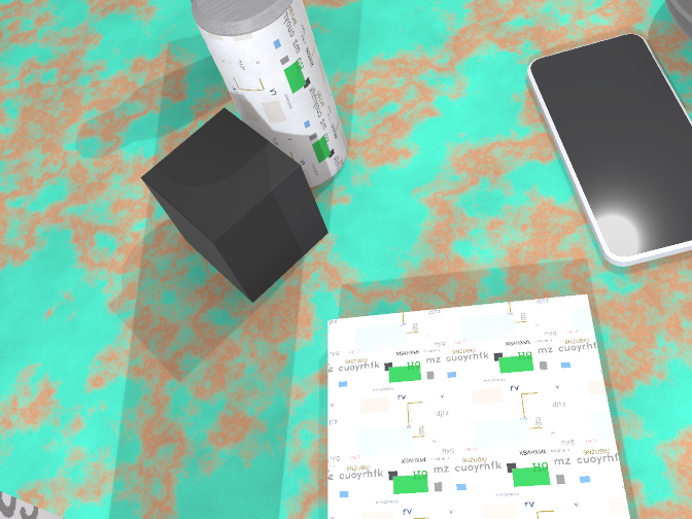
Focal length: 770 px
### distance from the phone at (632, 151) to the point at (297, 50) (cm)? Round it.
19

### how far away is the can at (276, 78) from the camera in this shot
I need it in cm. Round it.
39

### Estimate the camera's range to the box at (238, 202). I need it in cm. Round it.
39

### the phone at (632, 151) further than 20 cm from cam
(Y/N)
Y

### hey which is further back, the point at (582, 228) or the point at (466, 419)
point at (582, 228)

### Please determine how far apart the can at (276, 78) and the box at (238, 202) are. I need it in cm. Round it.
7

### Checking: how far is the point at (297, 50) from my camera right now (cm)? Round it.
39

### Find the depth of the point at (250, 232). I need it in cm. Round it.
40

